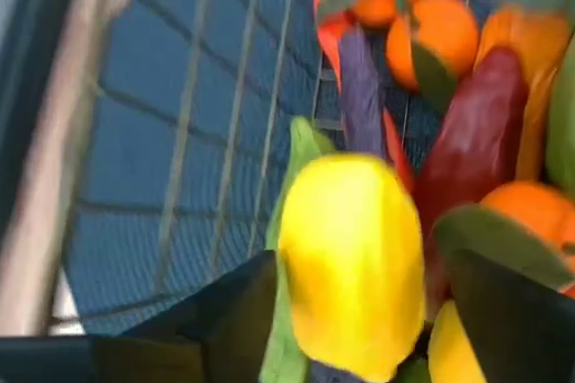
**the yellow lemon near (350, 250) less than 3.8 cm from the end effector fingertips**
yes

